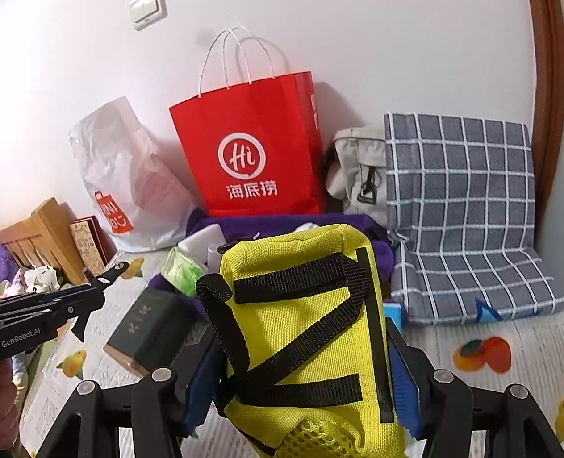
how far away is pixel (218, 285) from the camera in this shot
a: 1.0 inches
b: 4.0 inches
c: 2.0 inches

b

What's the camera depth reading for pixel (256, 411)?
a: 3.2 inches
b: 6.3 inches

a

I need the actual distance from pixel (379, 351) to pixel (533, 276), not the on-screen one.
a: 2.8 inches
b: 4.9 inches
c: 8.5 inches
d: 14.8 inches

d

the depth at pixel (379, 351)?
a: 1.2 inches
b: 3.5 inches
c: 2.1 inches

b

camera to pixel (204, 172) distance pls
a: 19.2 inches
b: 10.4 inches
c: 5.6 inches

a

